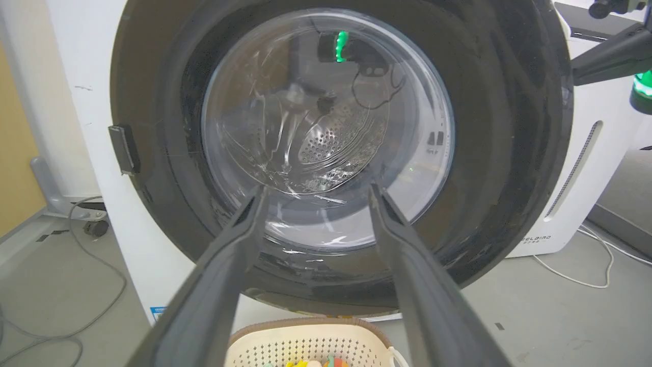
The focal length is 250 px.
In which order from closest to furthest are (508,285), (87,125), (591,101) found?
(87,125) < (591,101) < (508,285)

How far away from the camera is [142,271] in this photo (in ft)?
1.37

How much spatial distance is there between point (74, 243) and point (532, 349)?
136.2 centimetres

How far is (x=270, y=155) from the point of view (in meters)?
0.40

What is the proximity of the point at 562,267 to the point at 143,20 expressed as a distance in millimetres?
1256

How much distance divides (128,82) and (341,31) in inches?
9.98

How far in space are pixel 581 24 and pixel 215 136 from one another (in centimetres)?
81.8

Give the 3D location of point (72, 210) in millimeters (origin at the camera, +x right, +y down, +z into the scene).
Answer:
(-874, 118, 829)

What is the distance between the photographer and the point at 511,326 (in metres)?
0.63

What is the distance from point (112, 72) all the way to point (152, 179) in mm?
130

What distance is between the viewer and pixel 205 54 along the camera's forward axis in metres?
0.29

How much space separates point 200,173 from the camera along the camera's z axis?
1.141 ft

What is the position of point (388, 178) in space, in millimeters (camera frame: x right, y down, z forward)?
(110, 4, 424)

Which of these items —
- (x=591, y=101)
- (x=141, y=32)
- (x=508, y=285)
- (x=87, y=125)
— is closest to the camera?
(x=141, y=32)

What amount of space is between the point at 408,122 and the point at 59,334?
2.862 ft

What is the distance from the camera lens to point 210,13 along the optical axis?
0.26 m

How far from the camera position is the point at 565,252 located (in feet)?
2.92

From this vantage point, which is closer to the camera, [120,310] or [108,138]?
[108,138]

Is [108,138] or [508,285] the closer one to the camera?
[108,138]

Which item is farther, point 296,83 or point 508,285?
point 508,285

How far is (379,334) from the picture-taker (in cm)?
44.0

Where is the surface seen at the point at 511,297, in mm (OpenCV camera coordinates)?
(556, 359, 708)

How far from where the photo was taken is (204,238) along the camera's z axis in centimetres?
36.7
